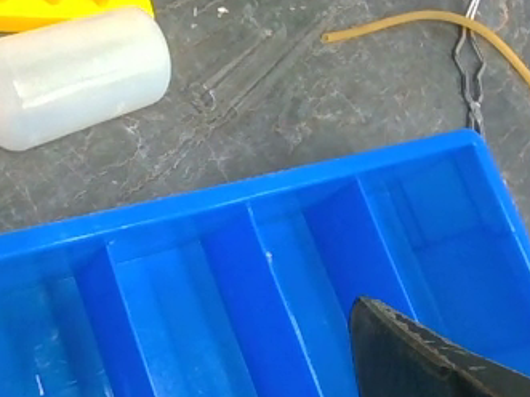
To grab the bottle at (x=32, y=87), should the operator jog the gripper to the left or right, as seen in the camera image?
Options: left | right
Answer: left
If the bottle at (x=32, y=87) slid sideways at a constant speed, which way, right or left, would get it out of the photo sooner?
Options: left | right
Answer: left
